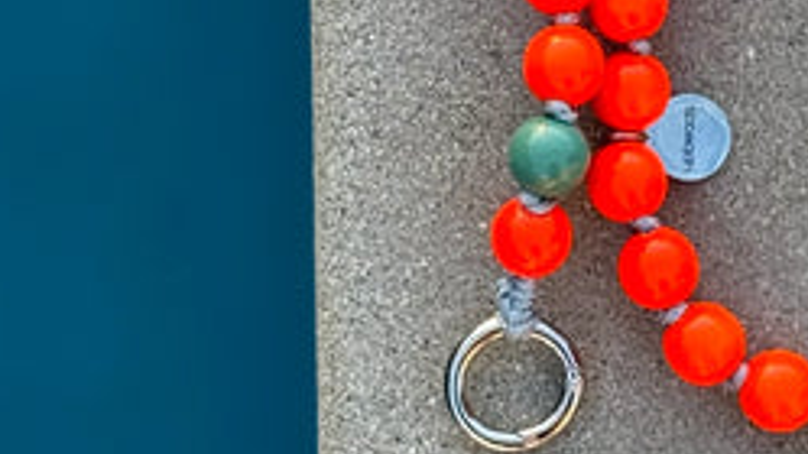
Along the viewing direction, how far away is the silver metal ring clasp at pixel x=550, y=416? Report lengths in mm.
604 millimetres

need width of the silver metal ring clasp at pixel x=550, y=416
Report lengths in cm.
3.0 centimetres

